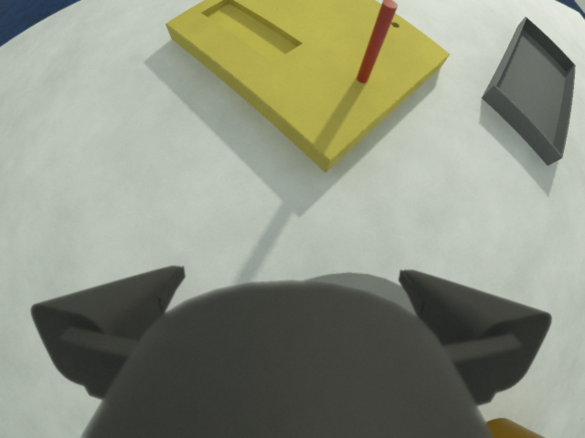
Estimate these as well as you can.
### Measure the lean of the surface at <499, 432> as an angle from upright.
roughly 0 degrees

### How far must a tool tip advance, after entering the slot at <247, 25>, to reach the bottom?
roughly 0.7 cm

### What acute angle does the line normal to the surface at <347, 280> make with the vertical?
roughly 0 degrees

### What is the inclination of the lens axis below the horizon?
roughly 78 degrees

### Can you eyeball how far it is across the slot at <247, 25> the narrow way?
roughly 2.7 cm

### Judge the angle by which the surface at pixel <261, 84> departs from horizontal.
roughly 0 degrees

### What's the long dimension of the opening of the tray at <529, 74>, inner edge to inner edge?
roughly 17.3 cm

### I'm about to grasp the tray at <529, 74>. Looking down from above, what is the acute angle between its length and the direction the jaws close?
roughly 51 degrees

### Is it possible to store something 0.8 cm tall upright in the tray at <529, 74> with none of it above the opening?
yep

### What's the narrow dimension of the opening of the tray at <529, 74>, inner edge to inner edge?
roughly 7.9 cm

